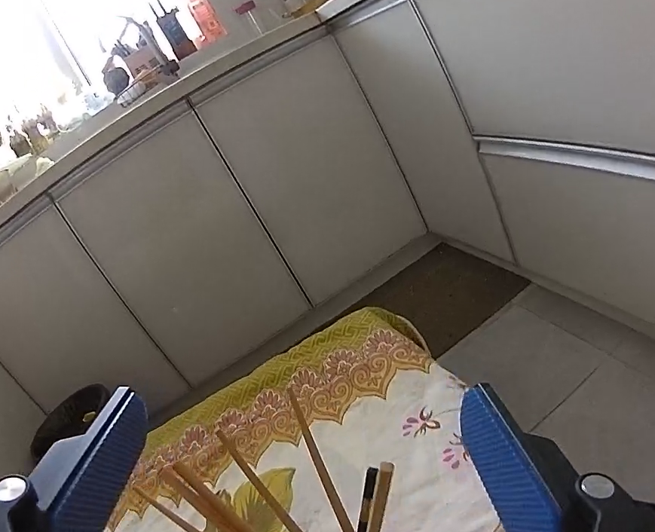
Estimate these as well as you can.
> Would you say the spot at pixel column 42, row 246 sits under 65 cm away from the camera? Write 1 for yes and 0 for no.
0
